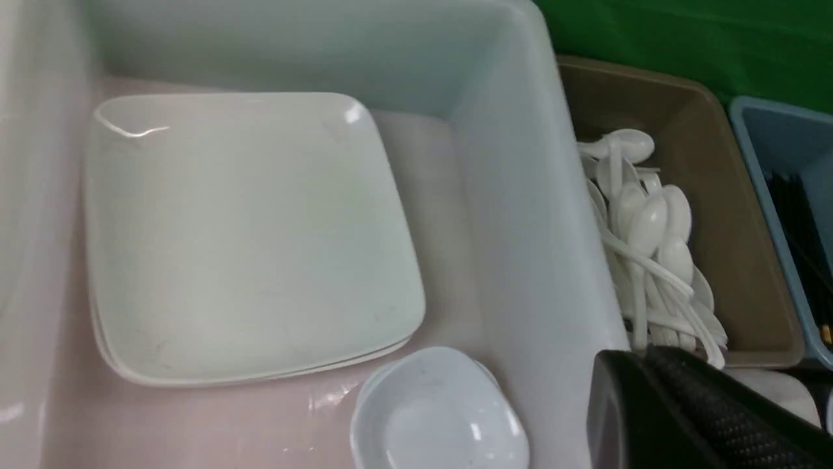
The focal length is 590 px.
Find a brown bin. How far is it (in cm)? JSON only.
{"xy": [748, 247], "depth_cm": 59.6}
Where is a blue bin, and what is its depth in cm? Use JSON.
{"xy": [768, 156], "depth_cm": 76.0}
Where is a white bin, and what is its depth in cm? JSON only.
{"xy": [540, 196], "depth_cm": 46.5}
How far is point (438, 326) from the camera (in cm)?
51.4
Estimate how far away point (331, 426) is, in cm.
44.7
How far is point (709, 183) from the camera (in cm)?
64.1
